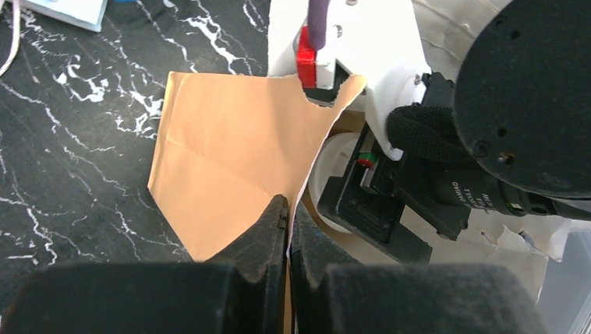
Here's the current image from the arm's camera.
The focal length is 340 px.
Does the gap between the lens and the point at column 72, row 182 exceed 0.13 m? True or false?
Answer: true
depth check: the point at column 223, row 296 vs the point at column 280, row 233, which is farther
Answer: point at column 280, row 233
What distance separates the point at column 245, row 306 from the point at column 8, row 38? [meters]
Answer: 0.361
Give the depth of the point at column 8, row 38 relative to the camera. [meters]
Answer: 0.282
